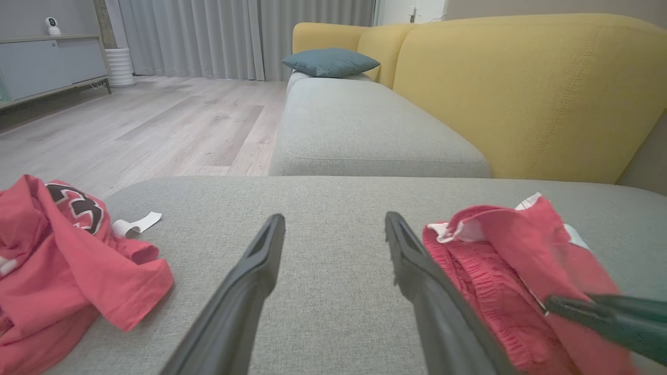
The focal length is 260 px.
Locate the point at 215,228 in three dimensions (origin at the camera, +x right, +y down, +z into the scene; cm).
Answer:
(-13.5, 3.4, 29.2)

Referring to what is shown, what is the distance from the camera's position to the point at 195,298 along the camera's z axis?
214 millimetres

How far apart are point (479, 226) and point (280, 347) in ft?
0.583

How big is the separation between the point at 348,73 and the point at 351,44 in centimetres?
117.5

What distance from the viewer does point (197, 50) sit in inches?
124.79

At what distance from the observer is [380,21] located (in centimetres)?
282.1

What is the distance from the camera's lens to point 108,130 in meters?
1.536

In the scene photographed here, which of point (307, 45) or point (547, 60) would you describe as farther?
point (307, 45)

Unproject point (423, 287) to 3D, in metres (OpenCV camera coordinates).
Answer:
(0.027, 0.026, 0.074)

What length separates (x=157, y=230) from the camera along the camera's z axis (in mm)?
287

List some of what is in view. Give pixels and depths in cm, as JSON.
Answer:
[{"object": "jersey", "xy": [68, 260], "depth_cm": 18.3}, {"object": "pale wood floor", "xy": [156, 125], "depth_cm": 166.6}, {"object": "shorts", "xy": [484, 260], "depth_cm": 19.3}, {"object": "blue-green pillow", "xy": [330, 60], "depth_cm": 156.5}]

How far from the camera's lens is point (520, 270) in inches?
6.66

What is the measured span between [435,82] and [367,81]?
63.4 cm

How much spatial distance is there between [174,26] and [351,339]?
13.415 ft

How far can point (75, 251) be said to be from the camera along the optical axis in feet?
0.607

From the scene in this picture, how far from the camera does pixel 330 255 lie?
261 millimetres

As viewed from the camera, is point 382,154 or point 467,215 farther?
point 382,154

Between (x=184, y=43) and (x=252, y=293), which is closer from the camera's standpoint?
(x=252, y=293)
